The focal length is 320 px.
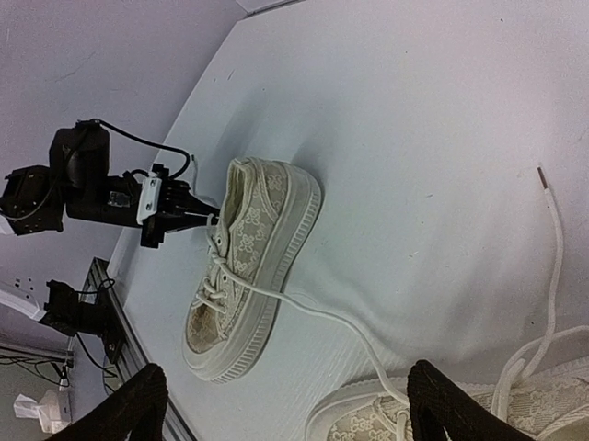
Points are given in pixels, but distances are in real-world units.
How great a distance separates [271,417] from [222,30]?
81.7 cm

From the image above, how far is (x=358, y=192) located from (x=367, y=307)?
11.0cm

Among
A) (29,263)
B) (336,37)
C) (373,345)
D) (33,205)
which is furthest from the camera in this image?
(29,263)

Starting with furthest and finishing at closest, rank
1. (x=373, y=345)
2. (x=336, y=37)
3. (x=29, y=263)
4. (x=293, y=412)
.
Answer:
(x=29, y=263)
(x=336, y=37)
(x=293, y=412)
(x=373, y=345)

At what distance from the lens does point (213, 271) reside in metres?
0.31

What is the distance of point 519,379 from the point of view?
0.412 ft

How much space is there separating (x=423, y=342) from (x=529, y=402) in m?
0.11

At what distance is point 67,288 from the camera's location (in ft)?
1.61

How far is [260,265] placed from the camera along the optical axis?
29.2cm

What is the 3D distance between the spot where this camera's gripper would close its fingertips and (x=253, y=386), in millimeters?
246

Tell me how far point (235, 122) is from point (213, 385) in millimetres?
392

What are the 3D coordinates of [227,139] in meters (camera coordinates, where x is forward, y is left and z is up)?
(0.494, 0.096, 0.131)

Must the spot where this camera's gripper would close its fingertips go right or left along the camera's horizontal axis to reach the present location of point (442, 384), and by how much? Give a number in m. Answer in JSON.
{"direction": "right", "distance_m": 0.041}

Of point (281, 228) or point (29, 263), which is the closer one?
point (281, 228)

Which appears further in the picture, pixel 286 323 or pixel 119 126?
pixel 119 126

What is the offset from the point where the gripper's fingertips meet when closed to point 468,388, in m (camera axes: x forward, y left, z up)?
(0.059, -0.108, -0.051)

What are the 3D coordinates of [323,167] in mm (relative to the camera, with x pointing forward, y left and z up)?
(341, -39, 58)

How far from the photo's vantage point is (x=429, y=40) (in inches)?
11.80

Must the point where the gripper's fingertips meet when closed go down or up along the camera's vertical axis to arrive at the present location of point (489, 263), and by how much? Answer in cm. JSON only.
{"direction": "up", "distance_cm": 1.9}

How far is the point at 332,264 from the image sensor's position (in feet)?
0.97

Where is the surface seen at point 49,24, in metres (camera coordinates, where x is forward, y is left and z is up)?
(0.438, 0.494, 0.407)

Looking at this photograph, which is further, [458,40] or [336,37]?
[336,37]

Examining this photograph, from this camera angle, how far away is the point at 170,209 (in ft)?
1.01

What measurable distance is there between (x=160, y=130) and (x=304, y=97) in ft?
1.42

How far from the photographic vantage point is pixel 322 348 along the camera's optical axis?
0.27 meters

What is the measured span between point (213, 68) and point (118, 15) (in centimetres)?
26.3

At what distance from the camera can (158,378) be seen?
9.0cm
